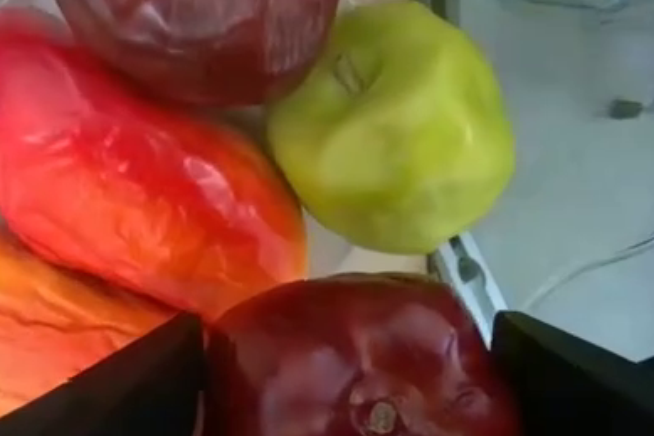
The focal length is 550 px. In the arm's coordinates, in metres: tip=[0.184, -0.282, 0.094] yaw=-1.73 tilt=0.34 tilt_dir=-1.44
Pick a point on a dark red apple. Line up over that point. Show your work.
Dark red apple: at (365, 413)
Spot straight below the gripper: (358, 336)
Offset right in the picture ≈ -0.011 m
Offset up in the picture ≈ 0.000 m
Picture right, in the arm's axes = (cos(yaw), sin(yaw)) = (cos(-1.73), sin(-1.73)) = (-0.159, -0.987)
Picture up, in the arm's axes = (-sin(yaw), cos(yaw)) = (0.987, -0.159)
Move = offset right × picture right + offset up × picture up = -0.011 × (-0.159, -0.987) + 0.000 × (0.987, -0.159) = (0.002, 0.011) m
Goal = tip + move = (0.184, -0.282) + (0.002, 0.011) = (0.186, -0.271) m
Distance to move = √(0.002² + 0.011²) = 0.011 m
Lined up to begin with (within 0.02 m)? 0.011 < 0.02, so yes
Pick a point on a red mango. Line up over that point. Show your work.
Red mango: at (111, 177)
Spot straight below the gripper: (358, 336)
Offset right in the picture ≈ -0.045 m
Offset up in the picture ≈ 0.028 m
Picture right, in the arm's axes = (cos(yaw), sin(yaw)) = (cos(-1.73), sin(-1.73)) = (-0.159, -0.987)
Picture up, in the arm's axes = (-sin(yaw), cos(yaw)) = (0.987, -0.159)
Move = offset right × picture right + offset up × picture up = -0.045 × (-0.159, -0.987) + 0.028 × (0.987, -0.159) = (0.035, 0.040) m
Goal = tip + move = (0.184, -0.282) + (0.035, 0.040) = (0.219, -0.242) m
Distance to move = √(0.035² + 0.040²) = 0.053 m
Lined up to begin with (within 0.02 m)? 0.053 ≥ 0.02, so no
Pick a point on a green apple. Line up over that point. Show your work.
Green apple: at (397, 125)
Spot straight below the gripper: (358, 336)
Offset right in the picture ≈ 0.023 m
Offset up in the picture ≈ 0.040 m
Picture right, in the arm's axes = (cos(yaw), sin(yaw)) = (cos(-1.73), sin(-1.73)) = (-0.159, -0.987)
Picture up, in the arm's axes = (-sin(yaw), cos(yaw)) = (0.987, -0.159)
Move = offset right × picture right + offset up × picture up = 0.023 × (-0.159, -0.987) + 0.040 × (0.987, -0.159) = (0.036, -0.029) m
Goal = tip + move = (0.184, -0.282) + (0.036, -0.029) = (0.220, -0.311) m
Distance to move = √(0.036² + (-0.029)²) = 0.046 m
Lined up to begin with (within 0.02 m)? 0.046 ≥ 0.02, so no
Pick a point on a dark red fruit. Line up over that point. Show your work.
Dark red fruit: at (194, 0)
Spot straight below the gripper: (358, 336)
Offset right in the picture ≈ -0.027 m
Offset up in the picture ≈ 0.066 m
Picture right, in the arm's axes = (cos(yaw), sin(yaw)) = (cos(-1.73), sin(-1.73)) = (-0.159, -0.987)
Picture up, in the arm's axes = (-sin(yaw), cos(yaw)) = (0.987, -0.159)
Move = offset right × picture right + offset up × picture up = -0.027 × (-0.159, -0.987) + 0.066 × (0.987, -0.159) = (0.069, 0.016) m
Goal = tip + move = (0.184, -0.282) + (0.069, 0.016) = (0.253, -0.266) m
Distance to move = √(0.069² + 0.016²) = 0.071 m
Lined up to begin with (within 0.02 m)? 0.071 ≥ 0.02, so no
